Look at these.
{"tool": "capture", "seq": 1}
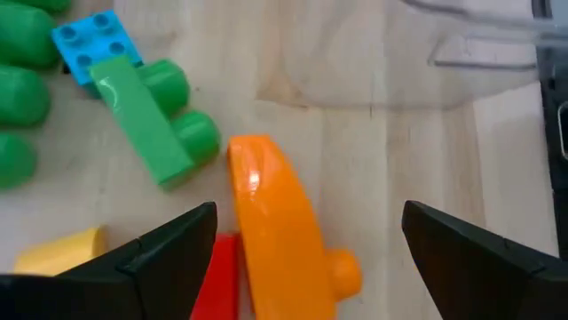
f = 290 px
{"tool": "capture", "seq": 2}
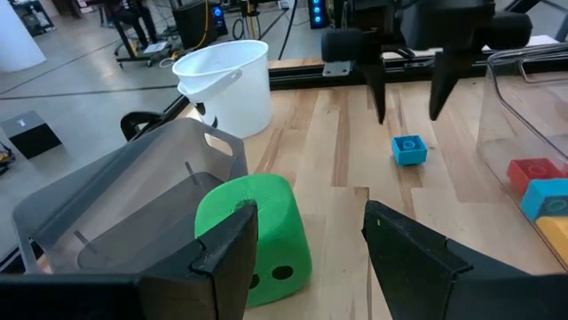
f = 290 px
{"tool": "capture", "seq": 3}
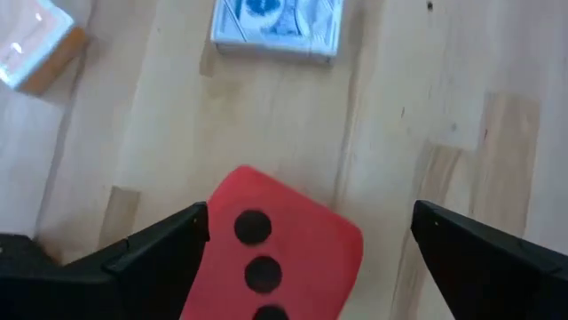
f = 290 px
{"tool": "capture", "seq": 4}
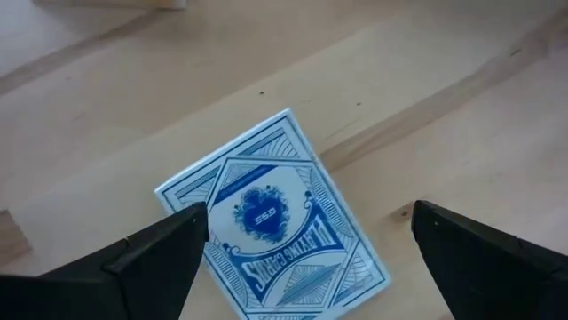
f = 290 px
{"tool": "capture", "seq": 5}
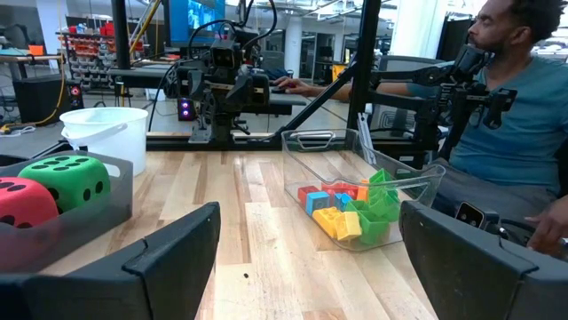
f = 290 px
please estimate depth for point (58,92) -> 340.1 cm
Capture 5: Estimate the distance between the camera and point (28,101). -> 324.4 cm
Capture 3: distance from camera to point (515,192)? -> 20.9 cm
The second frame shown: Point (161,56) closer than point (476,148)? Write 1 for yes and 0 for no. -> 0
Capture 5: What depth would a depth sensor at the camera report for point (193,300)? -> 8.3 cm
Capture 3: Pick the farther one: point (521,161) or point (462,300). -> point (521,161)
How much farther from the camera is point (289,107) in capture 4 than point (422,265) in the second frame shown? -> 6.5 cm
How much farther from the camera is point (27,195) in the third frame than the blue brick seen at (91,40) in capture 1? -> 7.1 cm
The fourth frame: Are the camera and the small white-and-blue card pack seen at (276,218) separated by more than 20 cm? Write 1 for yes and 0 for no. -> 0
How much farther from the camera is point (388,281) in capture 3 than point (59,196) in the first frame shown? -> 6.1 cm
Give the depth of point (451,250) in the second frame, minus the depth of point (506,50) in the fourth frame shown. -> -7.7 cm
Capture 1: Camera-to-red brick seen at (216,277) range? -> 12.7 cm
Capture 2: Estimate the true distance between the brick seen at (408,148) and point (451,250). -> 28.7 cm
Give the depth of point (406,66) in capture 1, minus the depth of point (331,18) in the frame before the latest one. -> 6.9 cm
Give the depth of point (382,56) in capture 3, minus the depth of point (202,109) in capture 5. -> -50.0 cm
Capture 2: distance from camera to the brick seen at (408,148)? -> 33.4 cm
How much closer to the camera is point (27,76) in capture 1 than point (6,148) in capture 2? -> 226.4 cm
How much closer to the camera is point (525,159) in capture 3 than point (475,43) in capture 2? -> 5.3 cm
